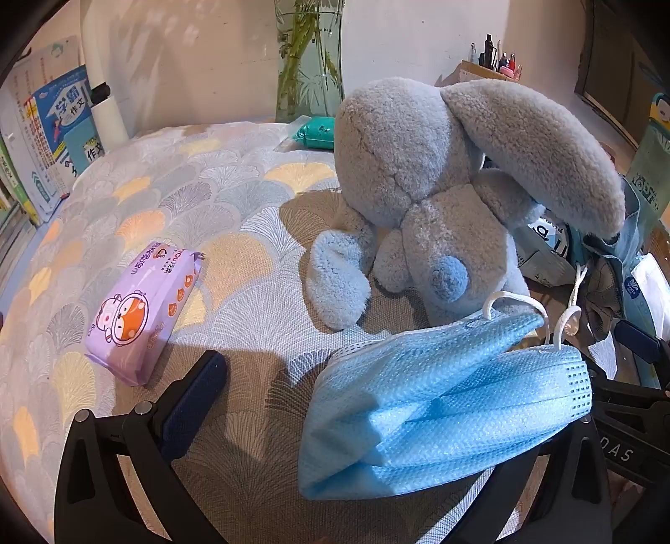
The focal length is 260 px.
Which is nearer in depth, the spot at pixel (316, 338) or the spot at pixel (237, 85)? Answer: The spot at pixel (316, 338).
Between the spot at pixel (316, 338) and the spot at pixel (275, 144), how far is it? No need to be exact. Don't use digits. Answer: Two hundred fifteen millimetres.
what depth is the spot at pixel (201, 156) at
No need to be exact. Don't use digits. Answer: Two hundred thirty-four millimetres.
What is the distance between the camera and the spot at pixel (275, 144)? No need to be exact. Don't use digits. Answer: Two hundred forty-two millimetres.
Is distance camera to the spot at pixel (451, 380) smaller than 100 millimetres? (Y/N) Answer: Y.
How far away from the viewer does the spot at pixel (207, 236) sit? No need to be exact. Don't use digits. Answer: One hundred sixty-five millimetres.
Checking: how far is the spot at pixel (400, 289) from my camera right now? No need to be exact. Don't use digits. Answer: One hundred twenty-nine millimetres.
